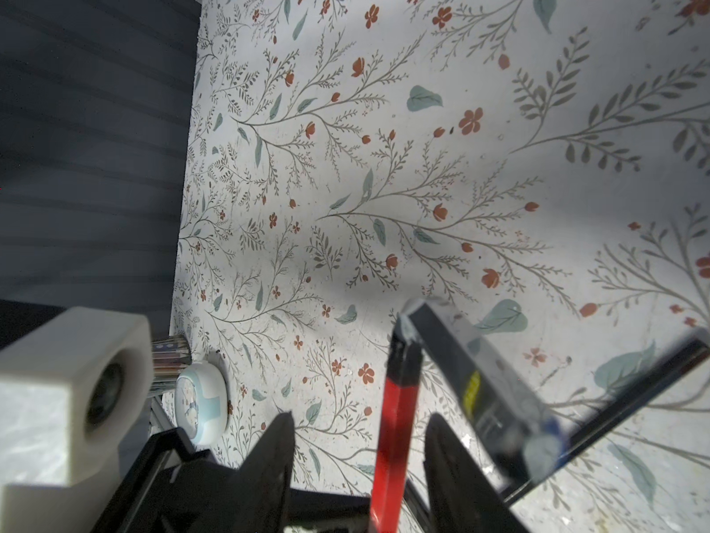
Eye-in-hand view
The distance between the lens and the surface at x=10, y=52 is 398mm.
The range from the camera to the surface at x=634, y=485 is 148mm.
The surface at x=89, y=152 and the shaft seen at x=396, y=415 sit about 616mm from each other.
Judging by eye, the shaft seen at x=396, y=415 is 88mm from the camera.
Taking depth into account, the surface at x=613, y=298 and the surface at x=301, y=251 are 255mm apart.
With the surface at x=607, y=159 set to zero depth, the surface at x=89, y=152 sits at 320mm.
distance from the surface at x=592, y=384 to the surface at x=634, y=485 is roughly 45mm
Depth comparison of the surface at x=613, y=298 and the surface at x=301, y=251: the farther is the surface at x=301, y=251.
